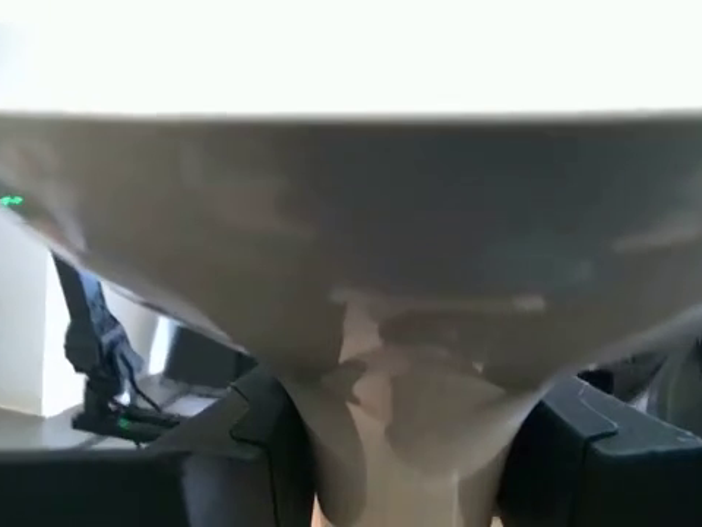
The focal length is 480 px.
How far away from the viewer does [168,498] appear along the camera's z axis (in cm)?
3.6

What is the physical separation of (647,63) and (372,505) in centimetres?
6.7

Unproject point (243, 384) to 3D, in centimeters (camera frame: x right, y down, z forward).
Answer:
(-1.7, 1.9, 7.6)

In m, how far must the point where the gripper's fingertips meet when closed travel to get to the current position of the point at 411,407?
0.046

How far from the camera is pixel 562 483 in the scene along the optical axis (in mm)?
64

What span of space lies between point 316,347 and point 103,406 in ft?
2.283

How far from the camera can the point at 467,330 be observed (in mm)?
56

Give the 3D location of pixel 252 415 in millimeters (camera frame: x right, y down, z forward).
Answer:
(-14, 21, 65)

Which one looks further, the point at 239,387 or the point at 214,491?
the point at 239,387

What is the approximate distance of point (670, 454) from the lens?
4.5 centimetres

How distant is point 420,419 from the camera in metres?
0.064

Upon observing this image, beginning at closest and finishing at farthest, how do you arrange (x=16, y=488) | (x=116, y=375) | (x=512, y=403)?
1. (x=16, y=488)
2. (x=512, y=403)
3. (x=116, y=375)

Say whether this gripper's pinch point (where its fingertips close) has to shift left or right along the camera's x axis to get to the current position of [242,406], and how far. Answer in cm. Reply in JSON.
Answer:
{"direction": "left", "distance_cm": 2.6}

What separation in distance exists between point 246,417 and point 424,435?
0.081ft

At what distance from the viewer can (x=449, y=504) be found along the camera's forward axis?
0.072 metres

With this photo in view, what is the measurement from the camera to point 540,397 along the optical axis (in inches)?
2.71

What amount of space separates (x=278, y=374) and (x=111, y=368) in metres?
0.631

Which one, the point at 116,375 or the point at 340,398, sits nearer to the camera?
the point at 340,398

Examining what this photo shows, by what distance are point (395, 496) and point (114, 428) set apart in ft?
2.290

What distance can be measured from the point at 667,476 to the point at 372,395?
0.033m

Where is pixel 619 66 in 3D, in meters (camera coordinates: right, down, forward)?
(0.023, -0.017, 0.041)

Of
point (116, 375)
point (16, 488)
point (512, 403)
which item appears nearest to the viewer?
point (16, 488)

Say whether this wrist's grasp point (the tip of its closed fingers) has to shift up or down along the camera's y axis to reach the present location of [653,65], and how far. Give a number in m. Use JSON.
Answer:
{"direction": "up", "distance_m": 0.036}

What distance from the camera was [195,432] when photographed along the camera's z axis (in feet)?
0.199

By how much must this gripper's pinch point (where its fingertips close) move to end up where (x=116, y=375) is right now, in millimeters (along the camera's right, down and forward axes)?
(-320, 128, 513)

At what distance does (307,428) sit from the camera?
0.240 ft
